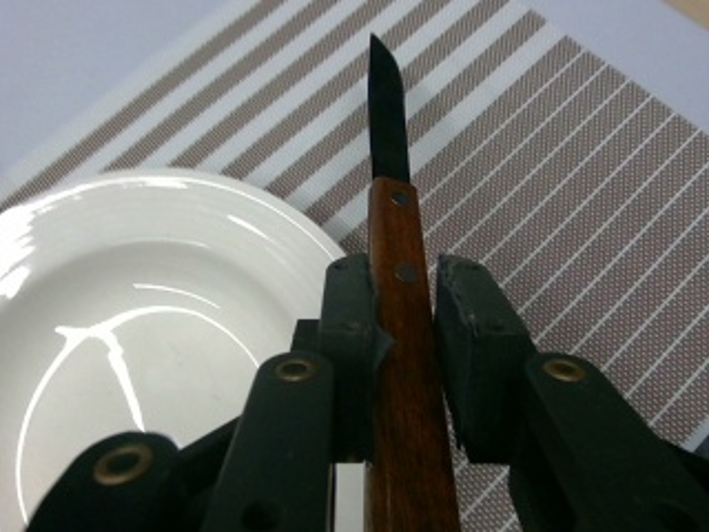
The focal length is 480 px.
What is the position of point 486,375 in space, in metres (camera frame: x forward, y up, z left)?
(0.072, -0.017, -0.020)

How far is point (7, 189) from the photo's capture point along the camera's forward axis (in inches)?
9.60

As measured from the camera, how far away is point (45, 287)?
7.72 inches

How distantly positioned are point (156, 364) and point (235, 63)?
157 mm

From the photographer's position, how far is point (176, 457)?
0.190 ft

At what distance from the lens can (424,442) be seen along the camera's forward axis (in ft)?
0.245

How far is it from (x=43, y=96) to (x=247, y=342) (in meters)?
0.186

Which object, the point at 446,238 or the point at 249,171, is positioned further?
the point at 249,171

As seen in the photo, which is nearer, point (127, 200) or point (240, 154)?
point (127, 200)

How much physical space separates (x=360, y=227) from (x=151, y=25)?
171 mm

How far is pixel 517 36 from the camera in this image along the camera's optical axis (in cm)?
23.6

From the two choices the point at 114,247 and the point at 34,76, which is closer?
the point at 114,247

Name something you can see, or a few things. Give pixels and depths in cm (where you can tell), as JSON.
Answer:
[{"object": "white plate", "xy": [114, 333], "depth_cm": 20.4}, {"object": "knife", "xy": [388, 123]}, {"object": "striped placemat", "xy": [614, 222], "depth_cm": 20.3}]

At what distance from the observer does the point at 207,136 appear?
9.42 inches

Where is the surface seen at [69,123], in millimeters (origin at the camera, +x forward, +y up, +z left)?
(252, 75, 148)

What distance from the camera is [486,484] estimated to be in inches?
7.09

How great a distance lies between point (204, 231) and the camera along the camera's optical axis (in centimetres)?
19.2

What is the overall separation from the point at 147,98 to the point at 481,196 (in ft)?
0.583
